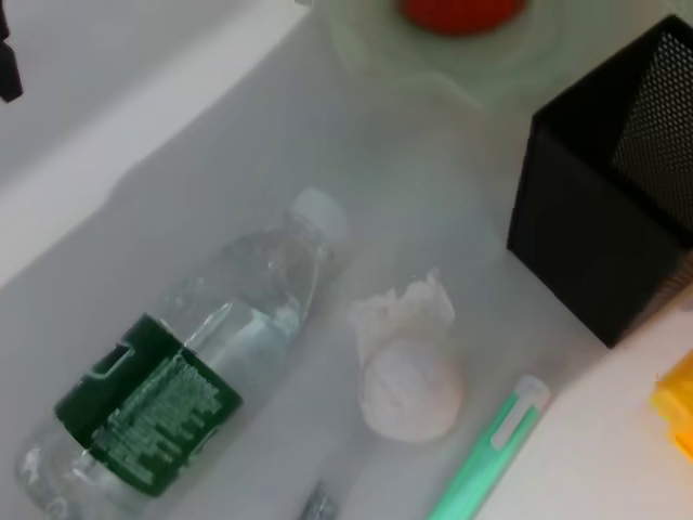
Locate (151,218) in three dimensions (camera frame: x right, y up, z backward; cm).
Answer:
(-11.3, 2.4, -36.8)

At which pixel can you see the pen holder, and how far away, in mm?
(606,217), 239 mm

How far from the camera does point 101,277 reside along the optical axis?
355 millimetres

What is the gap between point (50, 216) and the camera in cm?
37.6

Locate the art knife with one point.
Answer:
(493, 456)

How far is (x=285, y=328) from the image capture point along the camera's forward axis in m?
0.331

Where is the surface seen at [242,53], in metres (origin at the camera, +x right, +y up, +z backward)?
(-0.070, 0.130, -0.412)

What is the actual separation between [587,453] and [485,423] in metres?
0.045

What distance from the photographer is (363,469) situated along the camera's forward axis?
0.980 ft

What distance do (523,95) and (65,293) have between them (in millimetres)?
275

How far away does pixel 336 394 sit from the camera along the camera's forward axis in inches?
12.38

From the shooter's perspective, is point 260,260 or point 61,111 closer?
point 260,260

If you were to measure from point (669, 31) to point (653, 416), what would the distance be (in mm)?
163

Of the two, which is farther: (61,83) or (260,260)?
(61,83)

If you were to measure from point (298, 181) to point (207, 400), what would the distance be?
0.446ft

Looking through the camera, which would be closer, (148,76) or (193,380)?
(193,380)

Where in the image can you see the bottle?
(164, 402)

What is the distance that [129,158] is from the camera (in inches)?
15.24

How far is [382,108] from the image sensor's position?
38.3cm

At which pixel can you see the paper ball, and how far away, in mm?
[410, 384], 313 mm

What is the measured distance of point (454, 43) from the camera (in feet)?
1.288
